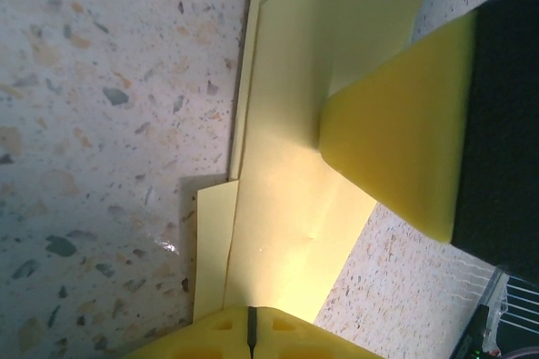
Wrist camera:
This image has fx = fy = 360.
What side-to-side motion aligns the claw with the paper at 327,30? [centimetres]
Answer: right 1.9 cm
What vertical correction in the tool frame aligns the tool tip with the paper at 327,30?
A: up 6.9 cm
B: down 6.9 cm
Answer: A
Would moving the gripper 2 cm in its pointing direction leave it still before the paper at 327,30?
A: No
B: Yes
Answer: B
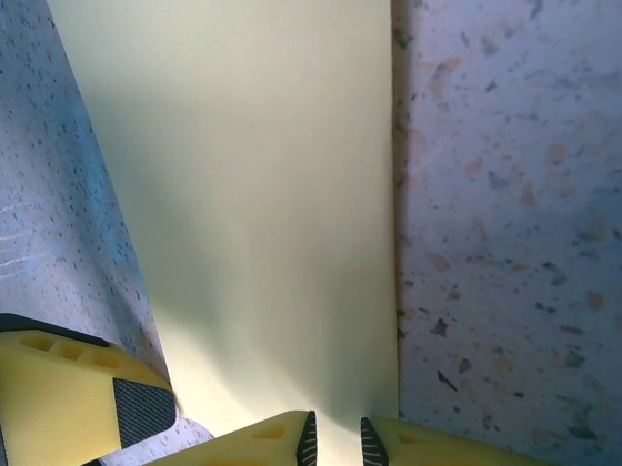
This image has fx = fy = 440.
What side-to-side motion aligns the claw with the pale sheet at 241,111? [centimetres]
Answer: left 2.0 cm
What vertical correction in the tool frame aligns the tool tip with the pale sheet?
A: up 6.3 cm
B: down 6.3 cm
Answer: A
Would moving the gripper 2.9 cm in its pointing direction leave it still before the pale sheet?
A: No
B: Yes
Answer: A
